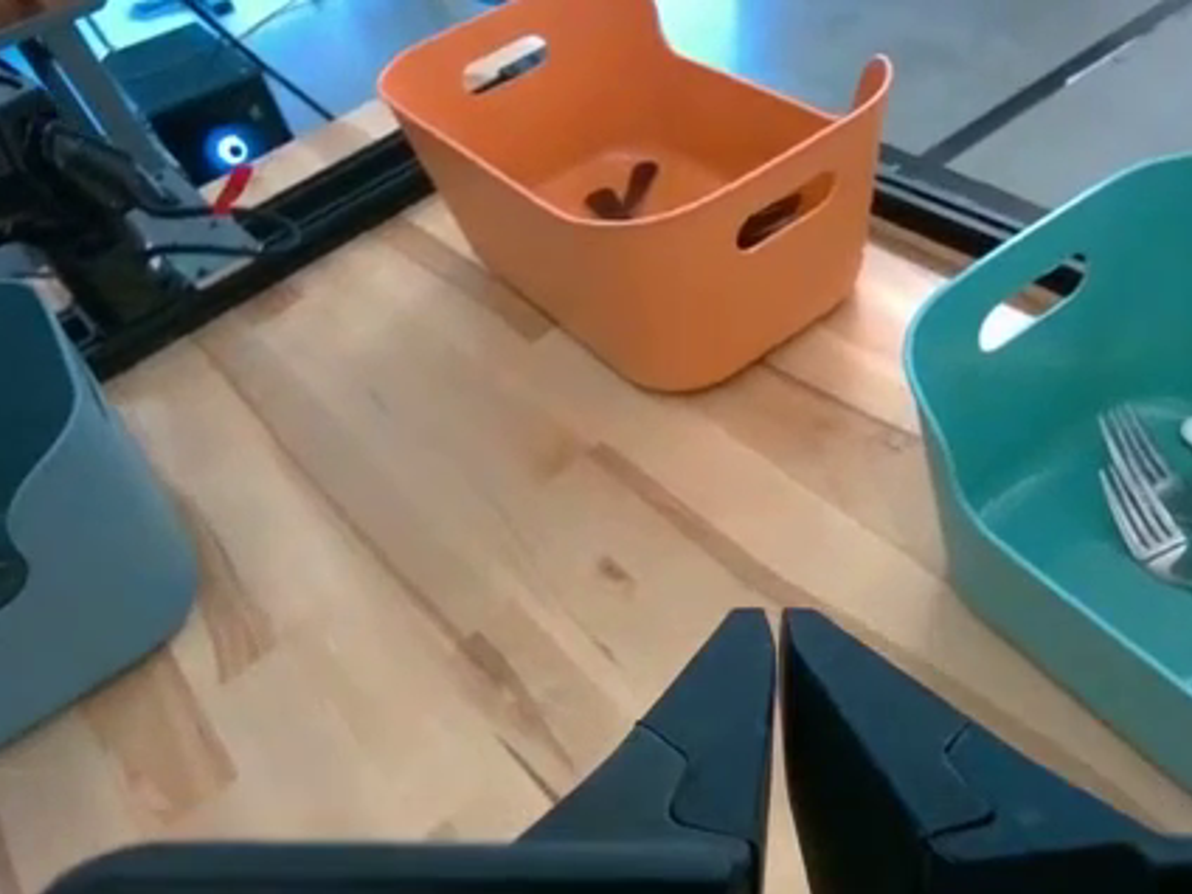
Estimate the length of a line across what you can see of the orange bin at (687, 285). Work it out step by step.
Actual span ~ 24.5 cm
Edge pixels: (410, 135), (860, 245)
Span in the image = sqrt((860 - 410)**2 + (245 - 135)**2) = 463 px
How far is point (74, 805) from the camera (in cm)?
37.9
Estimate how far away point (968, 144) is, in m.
2.152
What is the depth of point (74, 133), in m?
0.511
